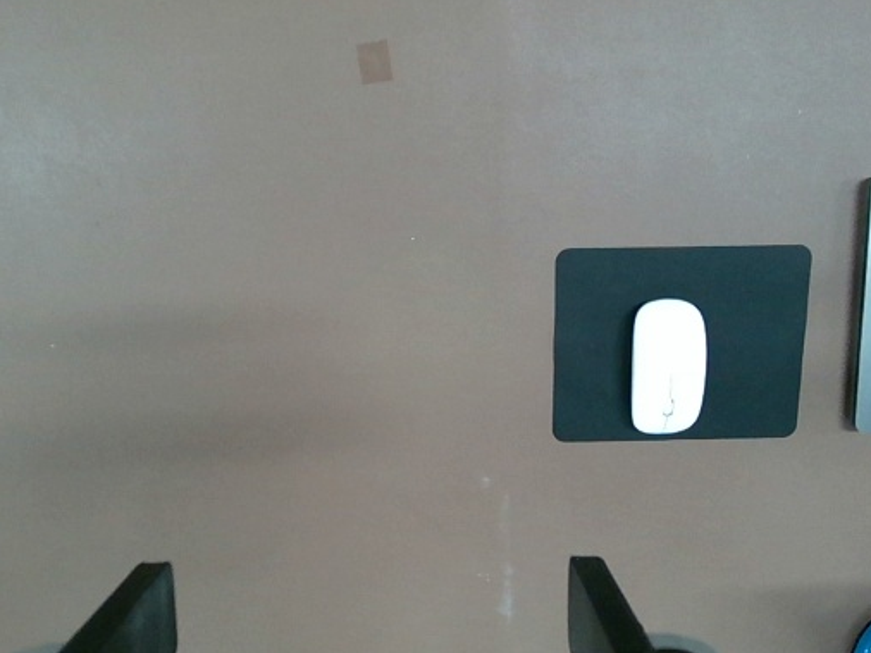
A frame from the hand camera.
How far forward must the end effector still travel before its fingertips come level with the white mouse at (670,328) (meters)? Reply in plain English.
Along the tool axis, the white mouse at (670,328) sits beyond the tool tip by 0.375 m.
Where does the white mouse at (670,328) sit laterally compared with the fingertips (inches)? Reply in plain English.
Relative to the jaws, the side-to-side position of the white mouse at (670,328) is 8.4 in right.
